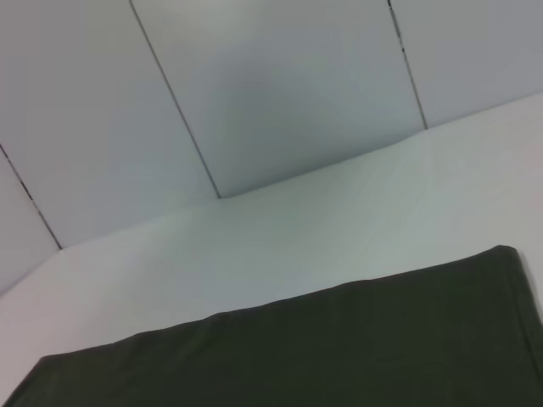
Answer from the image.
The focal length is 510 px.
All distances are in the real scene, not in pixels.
What's the length of the vector from the point at (x=322, y=234) to the point at (x=401, y=231)? Answer: 0.113 m.
What's the range from the camera to the point at (x=310, y=225)? Answer: 0.690 m.
Compare the point at (x=237, y=140) with the point at (x=322, y=234): which one is closer to the camera? Answer: The point at (x=322, y=234).
Tell me the distance from the camera to the point at (x=401, y=231). Answer: 0.562 m.
How far off is the point at (x=310, y=267) from whoever took this picture? Answer: 0.568 m.
Can you tell how far the point at (x=129, y=179) is from the camera? Answer: 1.013 m.
depth from camera for the point at (x=495, y=21) Answer: 0.791 m.
Say how far the point at (x=495, y=21) is from the point at (x=129, y=179). Answer: 0.701 m.
